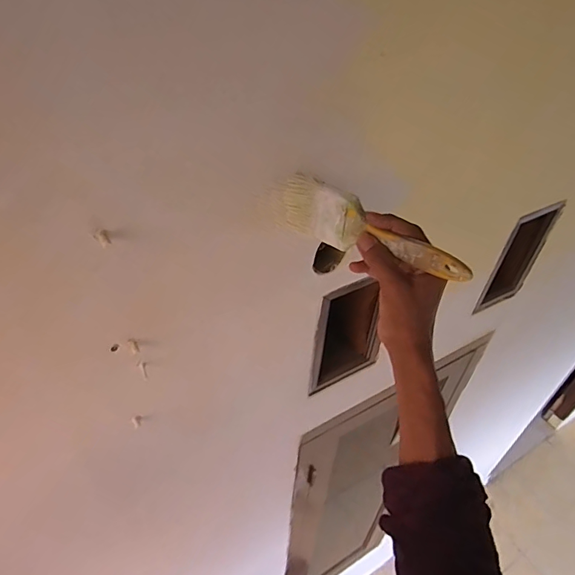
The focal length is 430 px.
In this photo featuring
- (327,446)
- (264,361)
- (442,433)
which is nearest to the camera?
(442,433)

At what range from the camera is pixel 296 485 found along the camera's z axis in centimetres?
103.5

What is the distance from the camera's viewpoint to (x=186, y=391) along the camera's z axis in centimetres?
58.8

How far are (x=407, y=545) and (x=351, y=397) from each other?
1.734ft

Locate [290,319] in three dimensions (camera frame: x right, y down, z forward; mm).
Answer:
(4, 45, 617)

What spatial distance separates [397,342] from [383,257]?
83 millimetres

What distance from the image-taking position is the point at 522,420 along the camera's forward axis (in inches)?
87.92

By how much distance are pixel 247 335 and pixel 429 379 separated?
269mm

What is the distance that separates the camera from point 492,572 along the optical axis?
335mm

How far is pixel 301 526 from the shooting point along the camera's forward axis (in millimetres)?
1289

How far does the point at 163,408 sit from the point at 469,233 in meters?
0.613

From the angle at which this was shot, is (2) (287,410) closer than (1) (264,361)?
No

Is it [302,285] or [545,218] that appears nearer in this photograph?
[302,285]

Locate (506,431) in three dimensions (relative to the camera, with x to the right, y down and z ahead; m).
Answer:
(1.136, 0.747, 2.242)

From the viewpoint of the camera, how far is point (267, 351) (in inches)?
25.22

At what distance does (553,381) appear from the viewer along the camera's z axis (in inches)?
79.91

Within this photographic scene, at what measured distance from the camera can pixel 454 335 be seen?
0.966 m

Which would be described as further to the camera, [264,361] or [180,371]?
[264,361]

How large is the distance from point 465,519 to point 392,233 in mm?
247

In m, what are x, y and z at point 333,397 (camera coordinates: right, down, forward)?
(0.090, 0.214, 0.844)

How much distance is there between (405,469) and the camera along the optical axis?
0.382 metres

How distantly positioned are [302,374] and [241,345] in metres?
0.167

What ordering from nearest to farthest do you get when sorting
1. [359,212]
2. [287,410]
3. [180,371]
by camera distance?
[359,212]
[180,371]
[287,410]
